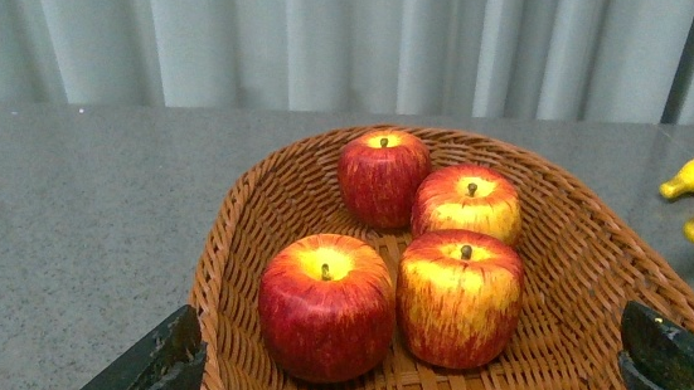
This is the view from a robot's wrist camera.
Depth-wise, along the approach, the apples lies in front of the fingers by 4.3 in.
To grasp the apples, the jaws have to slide right.
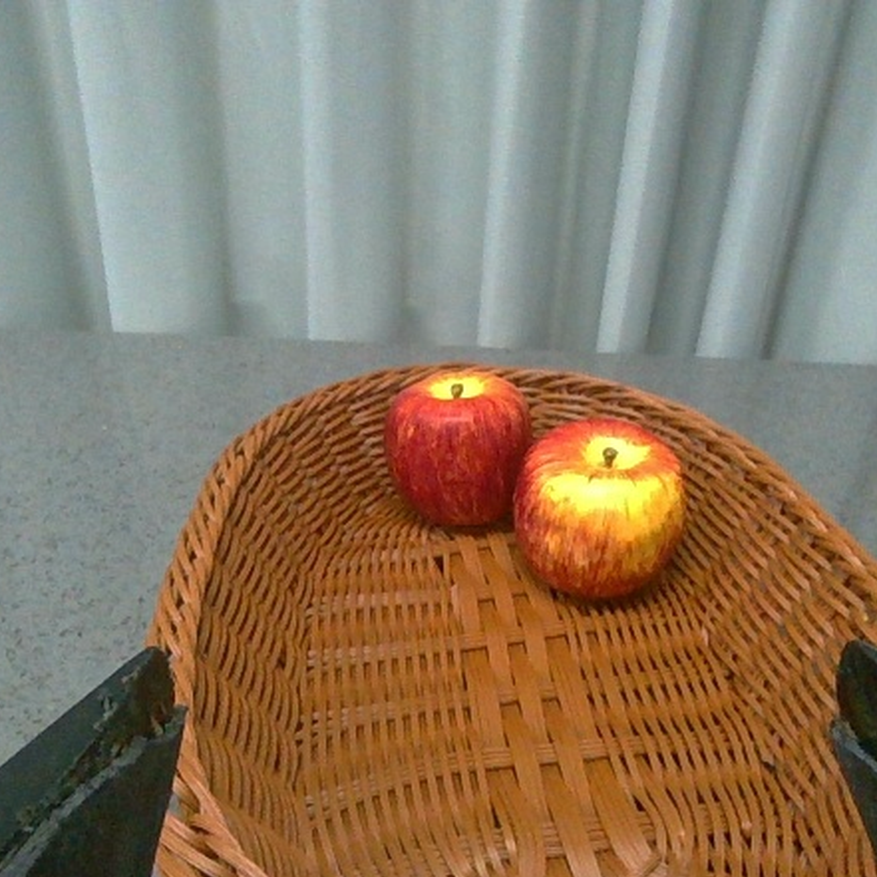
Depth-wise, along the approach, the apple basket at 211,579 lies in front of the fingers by 5.6 in.
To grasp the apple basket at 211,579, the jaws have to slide left.
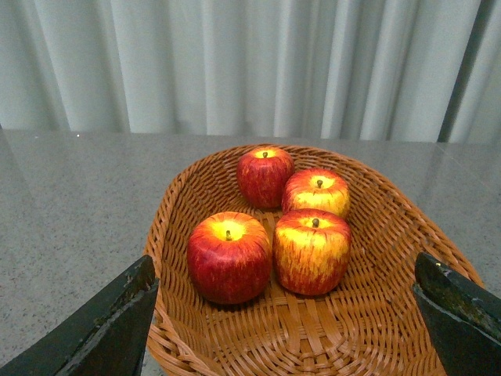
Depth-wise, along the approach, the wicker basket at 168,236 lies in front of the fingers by 5.3 in.
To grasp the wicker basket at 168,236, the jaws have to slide left.
